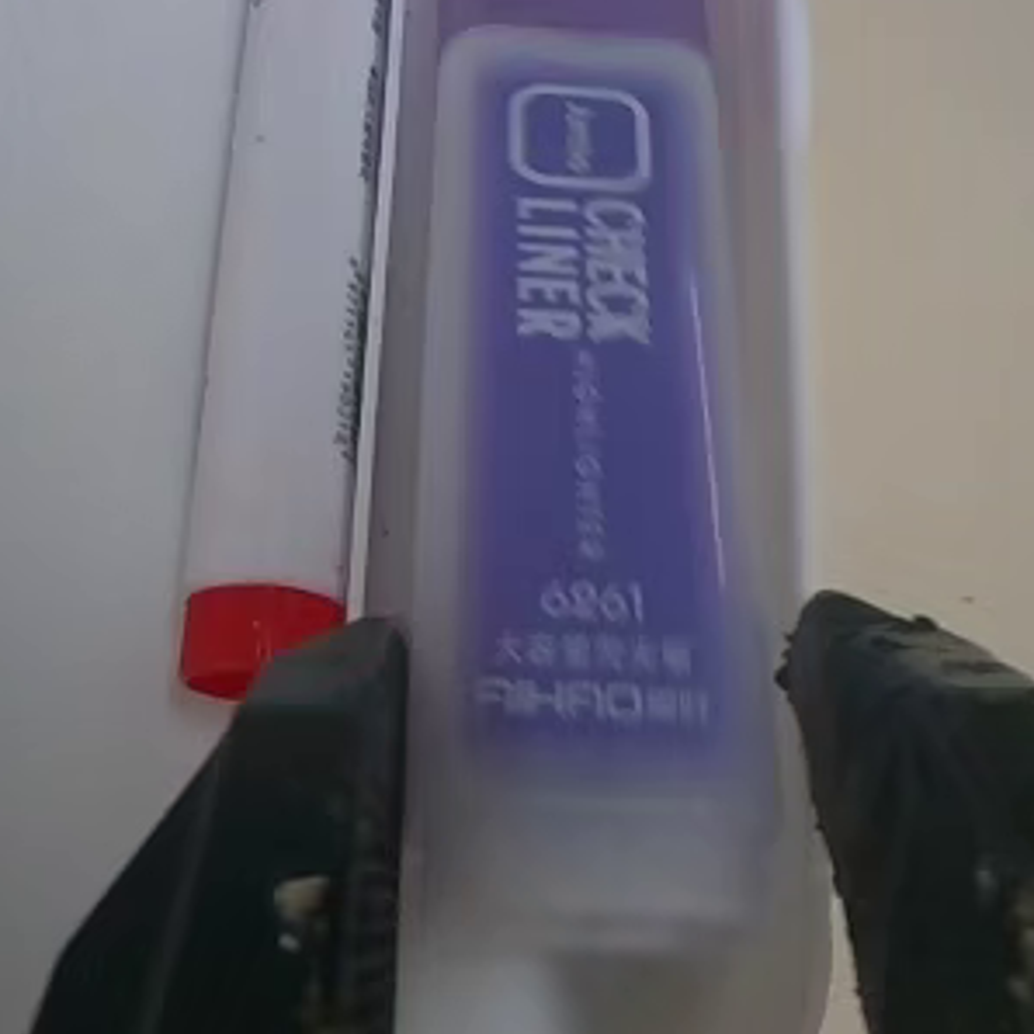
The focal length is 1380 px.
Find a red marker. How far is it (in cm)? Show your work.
Location: (296, 227)
Opposite edges: (230, 195), (372, 206)
Span in the image = sqrt((372 - 230)^2 + (206 - 195)^2) = 142 px
Real span ≈ 1.4 cm
Depth = focal length * real span / span in the image = 1380 * 1.4 / 142 = 13.6 cm
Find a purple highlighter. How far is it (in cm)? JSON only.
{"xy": [584, 400], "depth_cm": 10.3}
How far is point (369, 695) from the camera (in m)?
0.09
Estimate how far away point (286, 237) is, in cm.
12.6
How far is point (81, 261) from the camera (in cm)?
13.6
